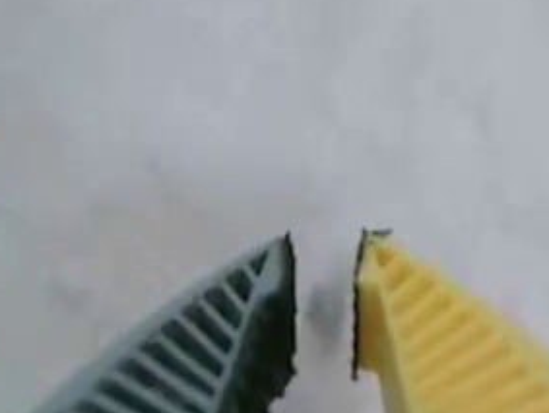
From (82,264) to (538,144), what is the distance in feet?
0.289

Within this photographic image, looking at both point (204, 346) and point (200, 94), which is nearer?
point (204, 346)

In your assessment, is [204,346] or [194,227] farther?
[194,227]

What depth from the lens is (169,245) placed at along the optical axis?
0.167m

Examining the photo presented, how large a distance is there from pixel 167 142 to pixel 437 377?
0.269ft

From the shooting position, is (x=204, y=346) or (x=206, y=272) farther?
(x=206, y=272)

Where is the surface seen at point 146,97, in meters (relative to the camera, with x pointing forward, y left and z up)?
(0.168, 0.024, 0.021)

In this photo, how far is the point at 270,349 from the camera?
0.114 meters

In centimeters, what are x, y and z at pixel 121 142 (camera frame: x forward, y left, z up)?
(17.0, 2.9, 1.2)

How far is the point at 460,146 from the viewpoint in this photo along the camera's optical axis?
14.8cm

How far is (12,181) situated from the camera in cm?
17.8

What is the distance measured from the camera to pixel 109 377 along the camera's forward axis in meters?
0.100

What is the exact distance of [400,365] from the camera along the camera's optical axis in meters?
0.104

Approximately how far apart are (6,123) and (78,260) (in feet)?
0.103

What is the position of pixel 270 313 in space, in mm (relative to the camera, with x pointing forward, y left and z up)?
(115, 0, -14)

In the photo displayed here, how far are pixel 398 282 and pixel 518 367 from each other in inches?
0.91

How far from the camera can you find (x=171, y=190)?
0.545 ft

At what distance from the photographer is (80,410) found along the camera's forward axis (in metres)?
0.096

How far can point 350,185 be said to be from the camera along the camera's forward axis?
0.155 meters

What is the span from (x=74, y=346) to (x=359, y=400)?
0.056m

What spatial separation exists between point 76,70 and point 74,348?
0.053 metres
